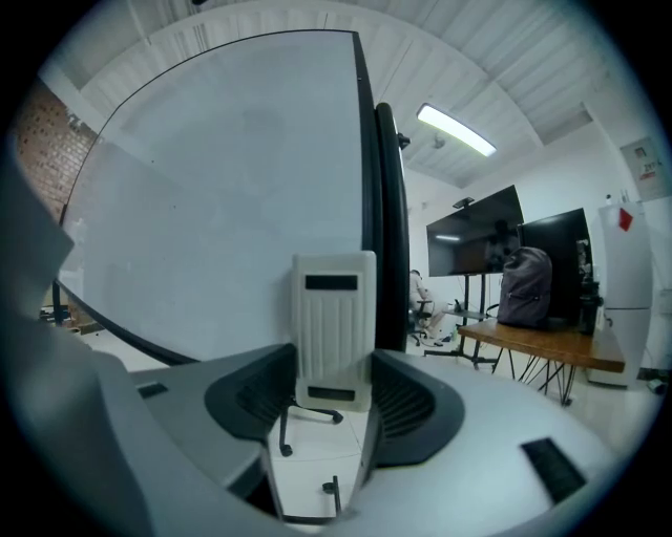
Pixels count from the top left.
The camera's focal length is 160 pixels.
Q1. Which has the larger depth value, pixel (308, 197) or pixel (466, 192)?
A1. pixel (466, 192)

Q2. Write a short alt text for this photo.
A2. A fisheye view of a gripper holding a pale ribbed object in front of a large whiteboard, with a backpack on a table to the right.

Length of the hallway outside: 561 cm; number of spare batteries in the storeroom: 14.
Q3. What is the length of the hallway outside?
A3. The hallway outside is 561 cm long.

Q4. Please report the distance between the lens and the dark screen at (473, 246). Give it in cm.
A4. 128.6 centimeters

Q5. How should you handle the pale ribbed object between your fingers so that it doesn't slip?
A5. Keep a steady, even grip on both of its sides and move it smoothly.

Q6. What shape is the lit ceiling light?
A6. It is a long, narrow rectangle.

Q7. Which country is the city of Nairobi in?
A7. Nairobi is in Kenya.

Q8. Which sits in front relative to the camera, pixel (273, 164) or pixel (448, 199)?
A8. pixel (273, 164)

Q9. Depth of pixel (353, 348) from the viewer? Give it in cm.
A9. 8.9 centimeters

